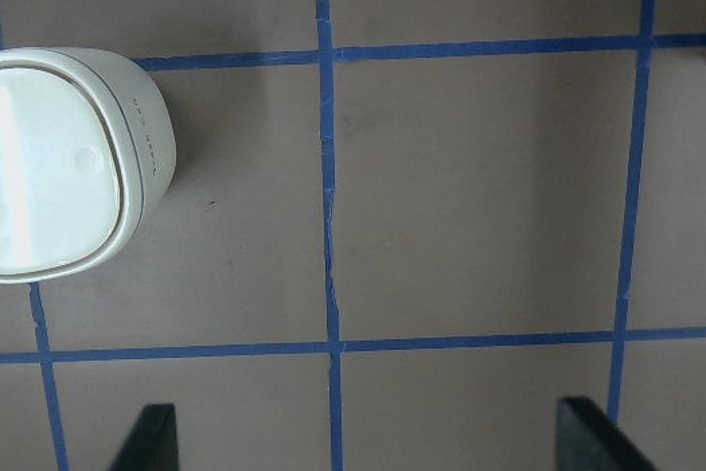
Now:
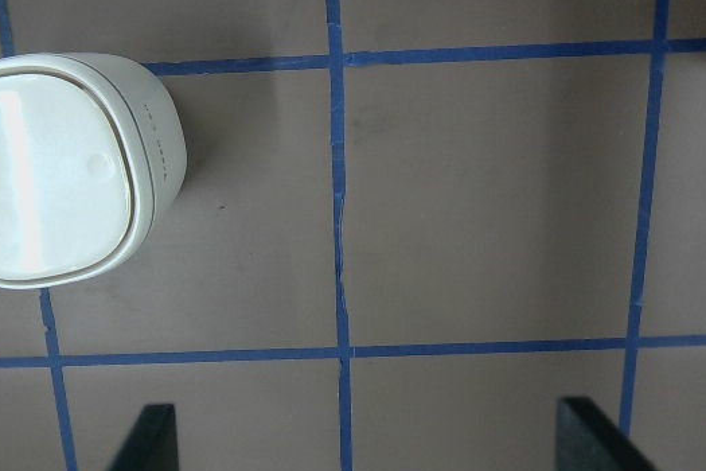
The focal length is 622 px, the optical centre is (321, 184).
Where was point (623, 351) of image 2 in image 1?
[610, 345]
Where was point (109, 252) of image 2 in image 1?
[98, 246]
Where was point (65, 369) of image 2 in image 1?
[55, 365]
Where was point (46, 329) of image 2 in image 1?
[36, 324]
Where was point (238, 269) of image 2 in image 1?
[228, 264]
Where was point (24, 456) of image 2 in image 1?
[15, 452]
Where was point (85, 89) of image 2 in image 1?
[74, 83]
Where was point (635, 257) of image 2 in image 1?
[622, 251]
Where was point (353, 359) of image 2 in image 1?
[343, 354]
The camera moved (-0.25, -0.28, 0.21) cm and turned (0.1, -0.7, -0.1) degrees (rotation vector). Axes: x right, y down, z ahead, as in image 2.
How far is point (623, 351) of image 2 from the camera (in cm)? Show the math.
Same point in image 1: (610, 345)
Lens distortion: small
With the camera's turn undone = (610, 345) rotated by (-0.1, 0.7, 0.1) degrees = (619, 348)
Shift in x = 619 - 623 = -4 px, too small to triangulate
Estimated depth ~ 51.8 cm
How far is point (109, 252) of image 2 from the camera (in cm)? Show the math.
Same point in image 1: (98, 246)
Lens distortion: small
With the camera's turn undone = (98, 246) rotated by (-0.1, 0.7, 0.1) degrees = (106, 246)
Shift in y = 246 - 252 = -6 px, too small to triangulate
Estimated depth ~ 35.8 cm
